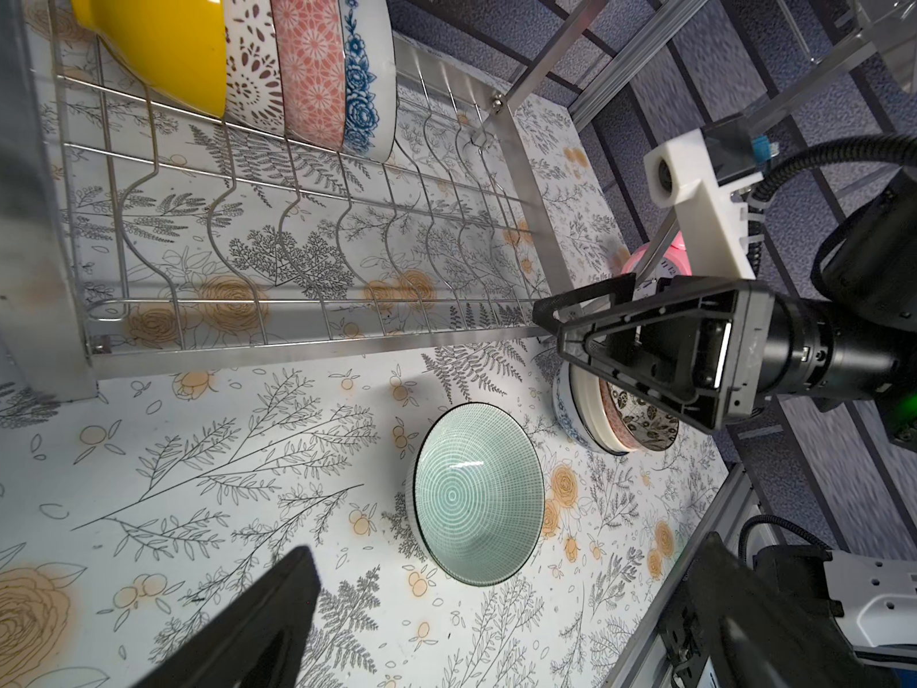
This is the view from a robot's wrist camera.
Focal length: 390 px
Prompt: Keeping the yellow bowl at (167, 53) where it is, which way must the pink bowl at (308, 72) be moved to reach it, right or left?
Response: left

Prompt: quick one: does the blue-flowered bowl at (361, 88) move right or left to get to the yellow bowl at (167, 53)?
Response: left

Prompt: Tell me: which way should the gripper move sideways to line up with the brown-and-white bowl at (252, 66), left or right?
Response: left

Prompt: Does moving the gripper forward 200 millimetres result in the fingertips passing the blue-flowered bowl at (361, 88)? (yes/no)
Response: no

